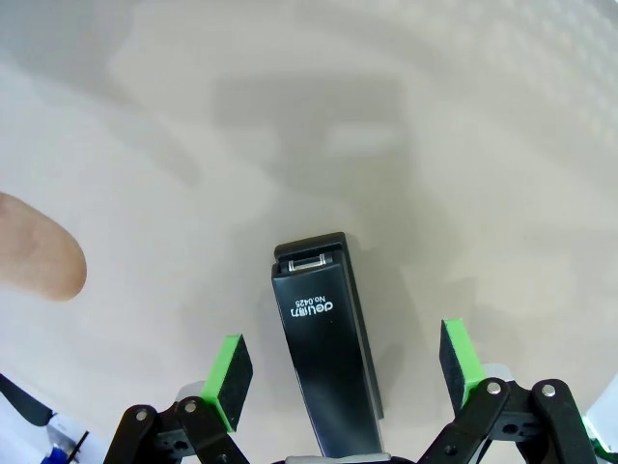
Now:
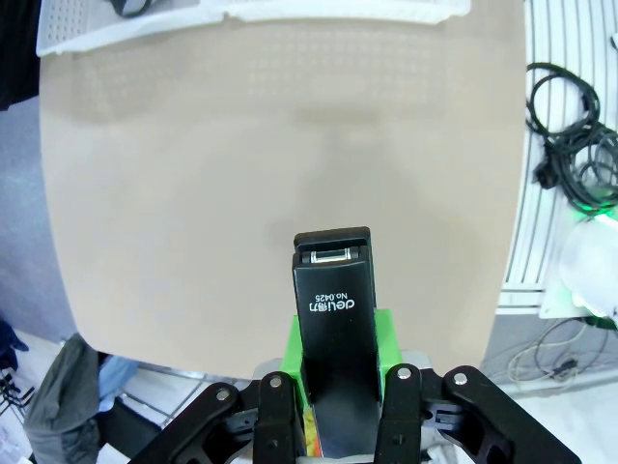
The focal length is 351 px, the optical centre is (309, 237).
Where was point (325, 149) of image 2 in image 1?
[473, 170]
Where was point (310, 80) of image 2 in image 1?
[494, 23]
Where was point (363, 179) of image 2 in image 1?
[507, 253]
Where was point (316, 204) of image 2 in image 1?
[405, 271]
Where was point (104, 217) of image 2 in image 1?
out of view
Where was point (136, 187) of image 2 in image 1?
[44, 105]
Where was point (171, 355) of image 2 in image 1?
[55, 398]
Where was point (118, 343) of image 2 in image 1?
out of view
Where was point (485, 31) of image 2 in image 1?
out of view
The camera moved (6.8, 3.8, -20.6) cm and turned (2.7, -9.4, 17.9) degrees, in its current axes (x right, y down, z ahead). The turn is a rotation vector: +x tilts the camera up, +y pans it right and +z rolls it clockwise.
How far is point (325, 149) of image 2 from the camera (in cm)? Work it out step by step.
Match in image 1: (473, 170)
Lens distortion: too large to triangulate
Depth by eye ≈ 33.9 cm
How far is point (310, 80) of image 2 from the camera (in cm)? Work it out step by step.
Match in image 1: (494, 23)
Lens distortion: too large to triangulate
Depth by eye ≈ 31.9 cm
